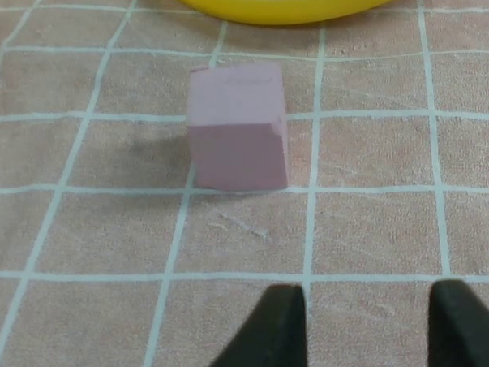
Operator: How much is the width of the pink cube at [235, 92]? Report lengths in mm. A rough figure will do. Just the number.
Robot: 35
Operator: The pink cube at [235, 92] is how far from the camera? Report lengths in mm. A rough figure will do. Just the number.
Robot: 271
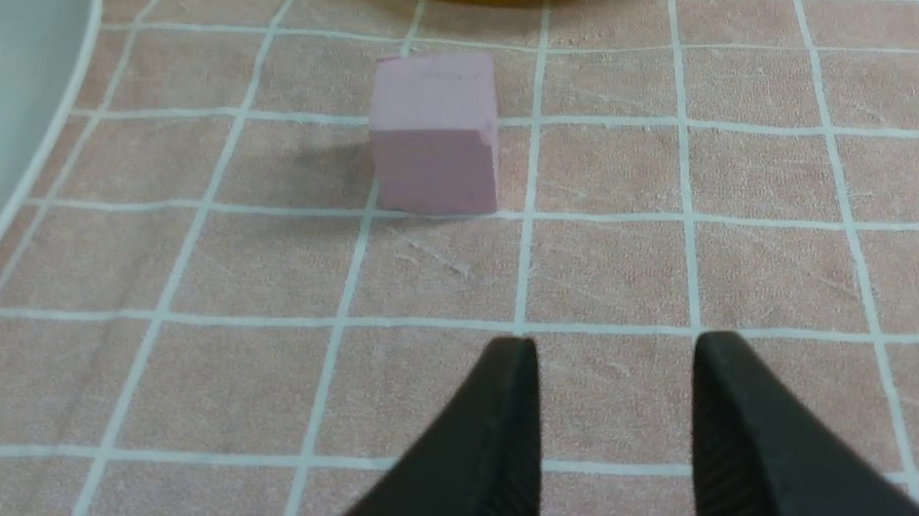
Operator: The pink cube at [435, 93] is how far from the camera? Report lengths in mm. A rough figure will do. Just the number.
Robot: 268
